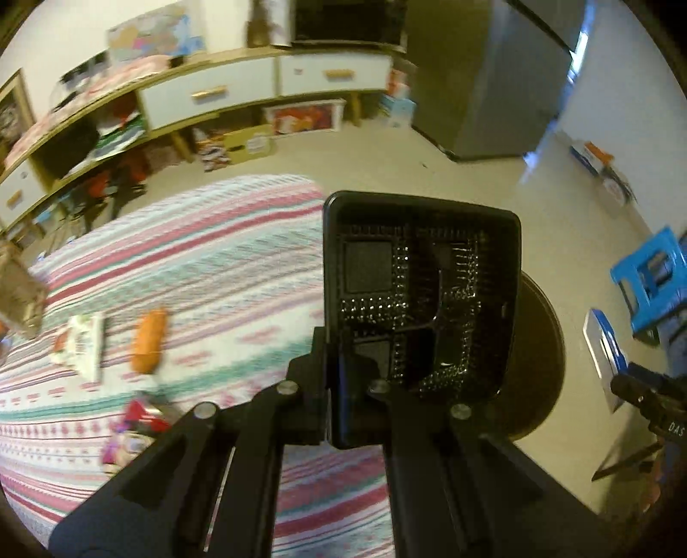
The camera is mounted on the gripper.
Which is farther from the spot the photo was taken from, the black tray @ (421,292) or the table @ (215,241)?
table

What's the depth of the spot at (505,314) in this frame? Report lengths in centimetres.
12.7

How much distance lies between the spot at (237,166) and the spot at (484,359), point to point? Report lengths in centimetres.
94.5

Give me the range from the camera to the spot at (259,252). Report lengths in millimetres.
267

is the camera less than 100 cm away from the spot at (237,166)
yes

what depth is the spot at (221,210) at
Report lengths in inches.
11.7

